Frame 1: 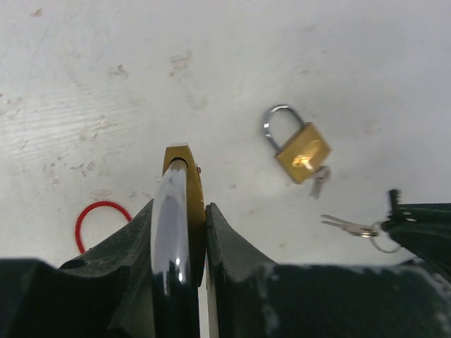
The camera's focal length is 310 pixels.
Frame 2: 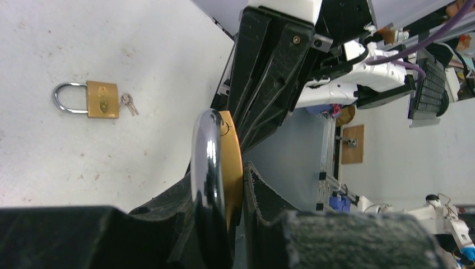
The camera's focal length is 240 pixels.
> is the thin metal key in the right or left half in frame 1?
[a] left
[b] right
b
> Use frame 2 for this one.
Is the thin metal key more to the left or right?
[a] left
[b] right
a
